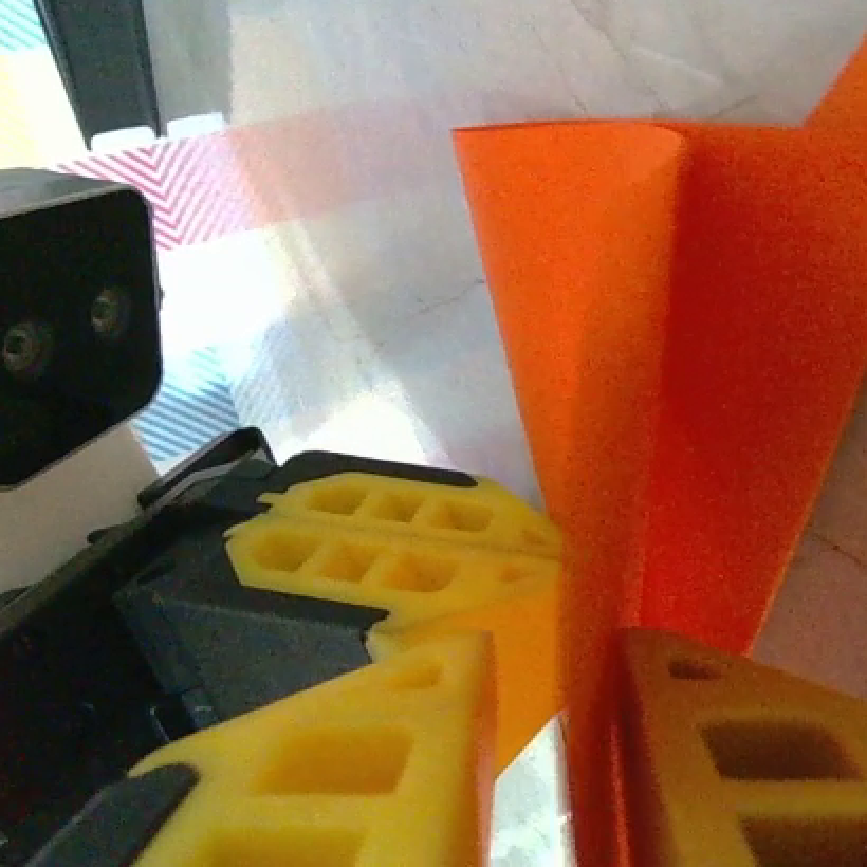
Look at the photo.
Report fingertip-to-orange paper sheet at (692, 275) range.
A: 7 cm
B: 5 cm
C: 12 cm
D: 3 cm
B
